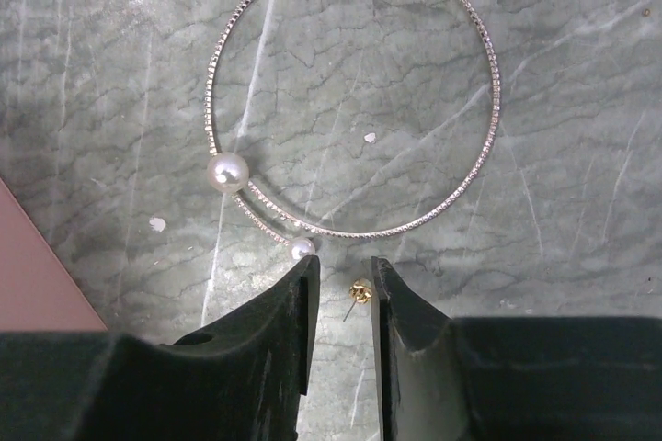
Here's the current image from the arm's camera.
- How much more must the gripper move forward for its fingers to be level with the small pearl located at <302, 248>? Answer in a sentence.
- To be level with the small pearl located at <302, 248>, the gripper must still advance 1 centimetre.
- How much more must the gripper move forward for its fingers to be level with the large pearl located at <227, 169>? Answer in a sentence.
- To be level with the large pearl located at <227, 169>, the gripper must still advance 3 centimetres.
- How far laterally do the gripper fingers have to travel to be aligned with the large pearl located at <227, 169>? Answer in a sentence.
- The lateral offset of the large pearl located at <227, 169> from the gripper fingertips is 4 centimetres to the left.
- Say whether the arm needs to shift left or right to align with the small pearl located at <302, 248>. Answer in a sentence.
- Compared with the jaws, the small pearl located at <302, 248> is off to the left.
